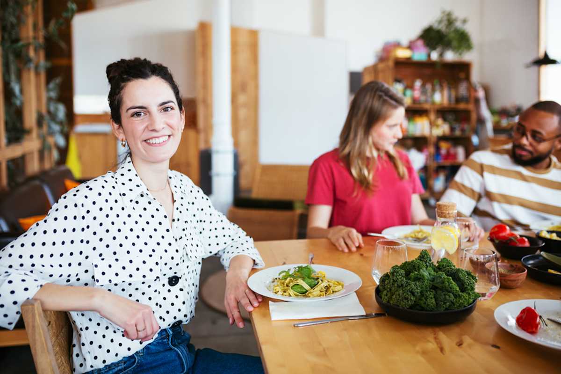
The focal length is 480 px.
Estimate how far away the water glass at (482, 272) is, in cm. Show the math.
Edges: (478, 247), (484, 300)
Actual span ≈ 12.9 cm
Span in the image = √((484 - 478)² + (300 - 247)²) = 53 px
Depth = focal length × actual span / span in the image = 480 × 12.9 / 53 = 116.8 cm
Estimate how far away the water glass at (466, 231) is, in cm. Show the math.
Edges: (464, 217), (469, 248)
Actual span ≈ 9.9 cm
Span in the image = √((469 - 464)² + (248 - 217)²) = 31 px
Depth = focal length × actual span / span in the image = 480 × 9.9 / 31 = 153.3 cm
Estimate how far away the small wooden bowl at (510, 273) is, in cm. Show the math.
Edges: (498, 275), (527, 275)
Actual span ≈ 7.5 cm
Span in the image = 527 - 498 = 29 px
Depth = focal length × actual span / span in the image = 480 × 7.5 / 29 = 124.1 cm
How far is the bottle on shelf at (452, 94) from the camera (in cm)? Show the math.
Edges: (452, 86), (452, 104)
Actual span ≈ 26.8 cm
Span in the image = 104 - 86 = 18 px
Depth = focal length × actual span / span in the image = 480 × 26.8 / 18 = 714.7 cm
